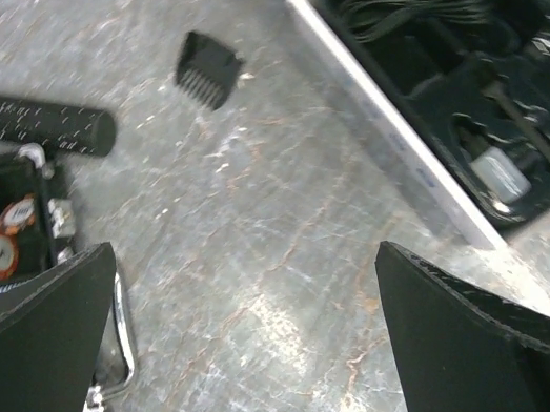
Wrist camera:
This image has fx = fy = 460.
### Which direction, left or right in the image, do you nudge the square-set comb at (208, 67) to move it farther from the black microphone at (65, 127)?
right

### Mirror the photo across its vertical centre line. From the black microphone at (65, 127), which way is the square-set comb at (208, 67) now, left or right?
left

